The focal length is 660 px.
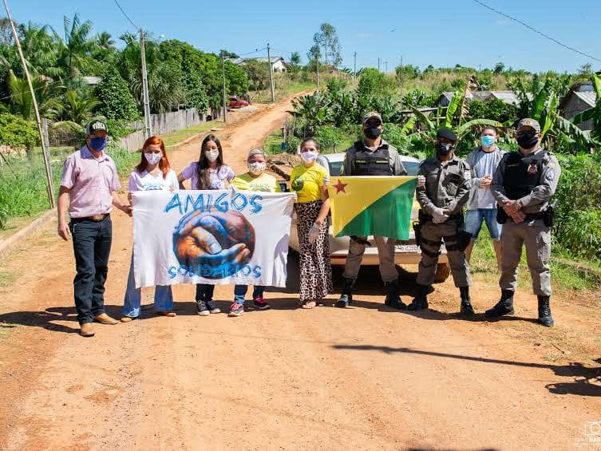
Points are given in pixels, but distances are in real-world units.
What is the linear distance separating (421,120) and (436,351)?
455 inches

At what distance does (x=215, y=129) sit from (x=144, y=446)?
4579cm

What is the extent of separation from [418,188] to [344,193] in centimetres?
86

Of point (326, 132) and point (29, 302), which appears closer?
point (29, 302)

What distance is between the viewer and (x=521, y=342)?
648 cm

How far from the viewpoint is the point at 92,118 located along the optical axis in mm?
40876

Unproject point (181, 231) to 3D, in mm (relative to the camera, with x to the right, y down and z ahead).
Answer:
(-1336, 63, 7404)

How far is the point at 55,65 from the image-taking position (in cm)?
4955

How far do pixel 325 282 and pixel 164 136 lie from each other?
127 feet

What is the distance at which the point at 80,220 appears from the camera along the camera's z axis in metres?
6.59

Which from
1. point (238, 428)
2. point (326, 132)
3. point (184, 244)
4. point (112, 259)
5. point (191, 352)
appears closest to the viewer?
point (238, 428)

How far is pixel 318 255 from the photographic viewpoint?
24.6 feet

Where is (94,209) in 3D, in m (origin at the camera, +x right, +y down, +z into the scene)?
(-2.07, -0.16, 6.60)

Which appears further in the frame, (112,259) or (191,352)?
(112,259)

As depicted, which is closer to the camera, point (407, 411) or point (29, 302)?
point (407, 411)

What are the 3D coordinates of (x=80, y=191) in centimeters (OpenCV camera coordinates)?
(-221, -34, 658)

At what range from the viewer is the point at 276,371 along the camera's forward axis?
557 cm

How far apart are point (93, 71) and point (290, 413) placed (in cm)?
5272

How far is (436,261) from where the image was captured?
7509 millimetres

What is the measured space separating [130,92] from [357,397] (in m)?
42.3

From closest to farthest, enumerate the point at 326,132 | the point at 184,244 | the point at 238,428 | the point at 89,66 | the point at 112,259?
the point at 238,428 → the point at 184,244 → the point at 112,259 → the point at 326,132 → the point at 89,66

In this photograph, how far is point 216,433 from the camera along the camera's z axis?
14.4ft

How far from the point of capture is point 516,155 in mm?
7114
